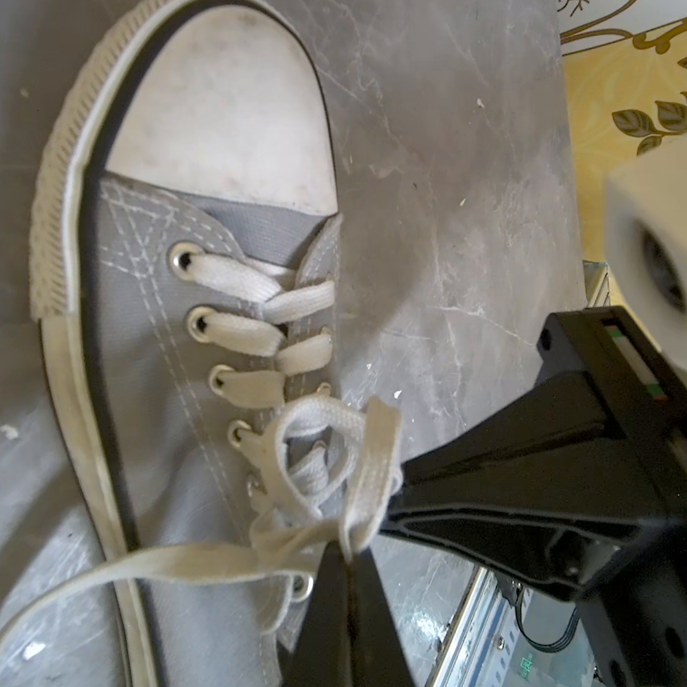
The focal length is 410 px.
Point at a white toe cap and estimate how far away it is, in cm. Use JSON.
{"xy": [221, 113], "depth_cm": 10.2}
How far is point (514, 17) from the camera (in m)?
0.310
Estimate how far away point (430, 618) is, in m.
0.285
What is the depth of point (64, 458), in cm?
11.9
